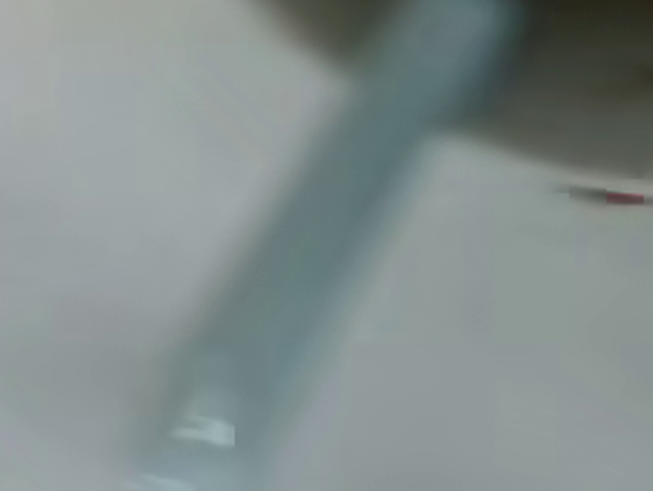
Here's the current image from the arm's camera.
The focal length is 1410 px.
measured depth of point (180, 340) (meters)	0.444
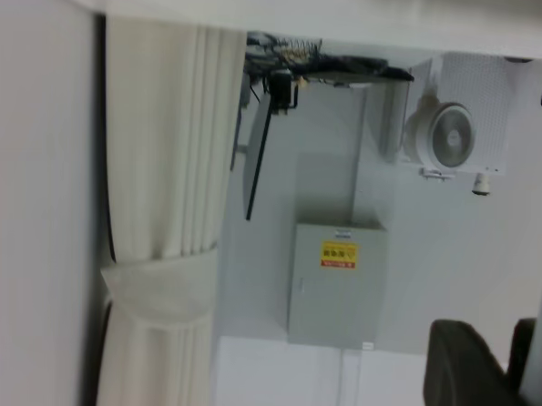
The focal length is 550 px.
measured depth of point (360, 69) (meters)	1.643
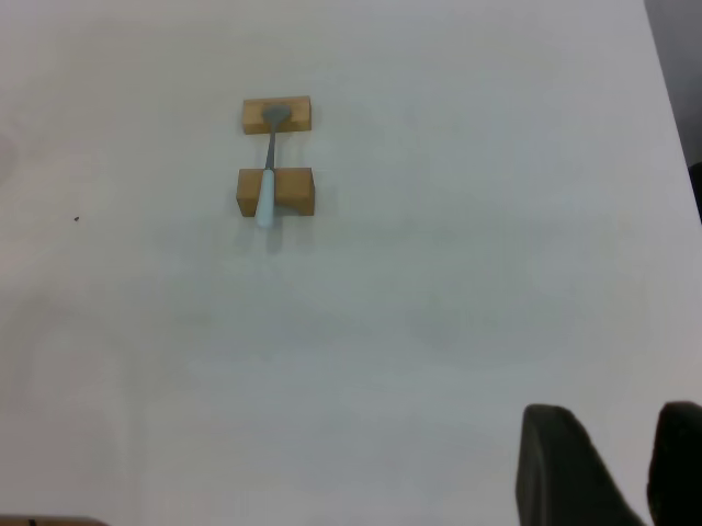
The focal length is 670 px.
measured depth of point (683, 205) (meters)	0.554
